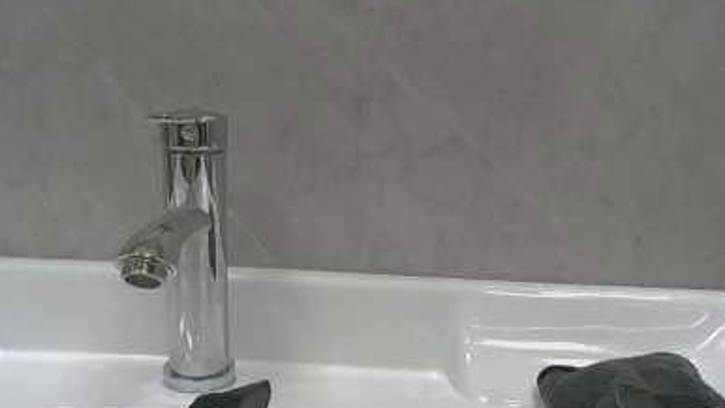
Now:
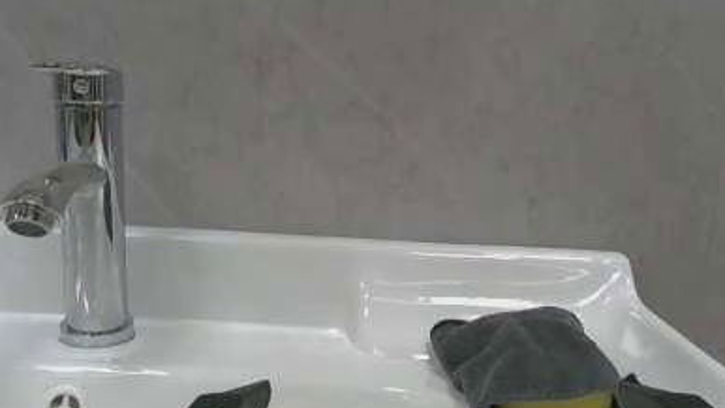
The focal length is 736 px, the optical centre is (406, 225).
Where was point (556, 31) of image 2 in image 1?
[663, 61]
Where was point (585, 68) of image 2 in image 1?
[693, 99]
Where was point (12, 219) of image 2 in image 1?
[129, 271]
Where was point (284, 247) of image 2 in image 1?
[384, 288]
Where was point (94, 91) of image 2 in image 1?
[201, 137]
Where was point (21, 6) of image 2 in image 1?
[126, 52]
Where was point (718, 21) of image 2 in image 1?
out of view
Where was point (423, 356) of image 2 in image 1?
[530, 403]
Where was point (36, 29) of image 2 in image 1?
[140, 74]
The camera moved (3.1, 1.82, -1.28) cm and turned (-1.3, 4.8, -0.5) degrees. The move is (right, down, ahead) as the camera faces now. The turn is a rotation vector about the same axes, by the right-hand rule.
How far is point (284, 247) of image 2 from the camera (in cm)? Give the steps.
Match in image 1: (384, 288)
Lens distortion: small
Corrected for the turn = (384, 288) rotated by (1.3, -4.8, 0.5) degrees = (322, 271)
Disparity in x = 322 − 284 = 38 px
Pixels from centre = 322 − 406 = -84 px
Depth = (focal length × move right − pixels from centre × move ahead) / disparity = (736 × 3.1 − (-84) × (-1.28)) / 38 = (2281.6 − 107.52) / 38 = 2174.08 / 38 = 57.2 cm
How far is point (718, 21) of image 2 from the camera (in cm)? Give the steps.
Match in image 1: out of view, so can't triangulate
Depth ≈ 59.2 cm
